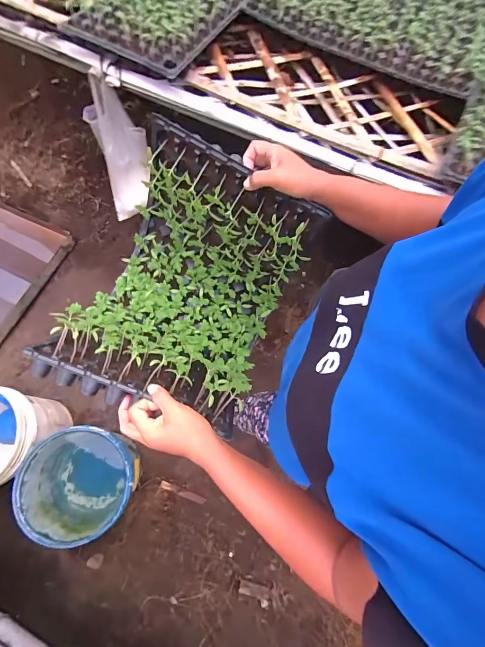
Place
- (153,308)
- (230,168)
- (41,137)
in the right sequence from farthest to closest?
(41,137), (153,308), (230,168)

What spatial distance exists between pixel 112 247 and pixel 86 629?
1.485 metres

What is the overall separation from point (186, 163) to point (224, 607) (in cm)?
134.3

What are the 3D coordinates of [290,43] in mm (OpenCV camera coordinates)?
(116, -678, 776)

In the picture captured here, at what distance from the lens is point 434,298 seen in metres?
0.237

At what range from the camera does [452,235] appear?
0.834ft

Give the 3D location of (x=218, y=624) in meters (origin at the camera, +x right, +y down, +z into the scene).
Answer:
(-0.082, 1.019, 1.086)

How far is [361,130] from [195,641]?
1698 mm

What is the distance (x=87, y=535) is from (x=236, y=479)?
806 mm

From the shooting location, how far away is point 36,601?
3.715 ft

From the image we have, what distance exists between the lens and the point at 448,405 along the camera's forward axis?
19.2cm

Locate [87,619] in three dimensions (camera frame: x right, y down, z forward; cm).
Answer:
(-55.3, 105.5, 114.2)

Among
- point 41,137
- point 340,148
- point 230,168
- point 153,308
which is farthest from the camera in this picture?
point 41,137

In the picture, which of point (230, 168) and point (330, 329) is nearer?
point (330, 329)

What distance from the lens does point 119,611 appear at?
3.880ft

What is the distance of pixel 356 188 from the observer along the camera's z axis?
1.423 ft

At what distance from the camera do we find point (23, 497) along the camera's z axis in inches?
35.77

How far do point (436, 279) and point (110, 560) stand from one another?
4.440 ft

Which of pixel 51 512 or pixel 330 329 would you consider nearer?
pixel 330 329

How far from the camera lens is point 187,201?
0.503 meters

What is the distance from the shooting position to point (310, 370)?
330 millimetres

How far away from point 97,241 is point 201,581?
1.448 meters

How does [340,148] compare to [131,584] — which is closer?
[340,148]
